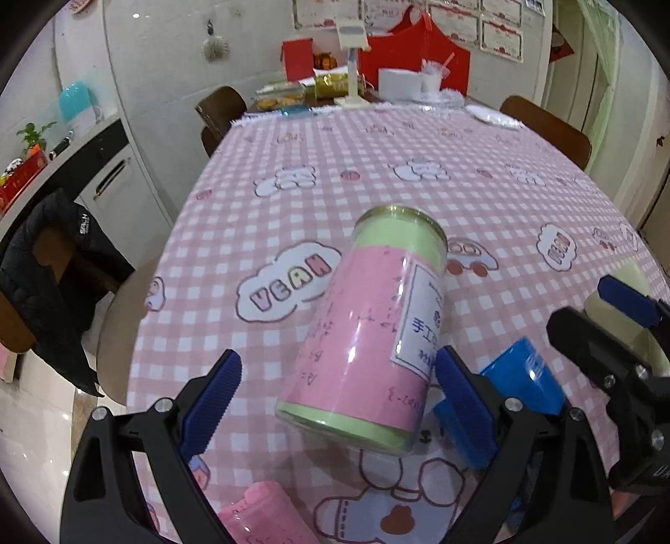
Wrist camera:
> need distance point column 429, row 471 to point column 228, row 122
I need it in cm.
Approximately 75.7 cm
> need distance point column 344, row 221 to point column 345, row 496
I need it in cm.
Approximately 22.8 cm
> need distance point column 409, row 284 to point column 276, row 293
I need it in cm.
Approximately 11.5 cm
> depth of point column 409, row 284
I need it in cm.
Approximately 11.7 cm
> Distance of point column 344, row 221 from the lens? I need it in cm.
Approximately 24.8 cm
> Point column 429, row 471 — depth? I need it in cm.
Approximately 11.4 cm
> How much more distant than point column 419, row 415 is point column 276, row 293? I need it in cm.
Approximately 10.3 cm
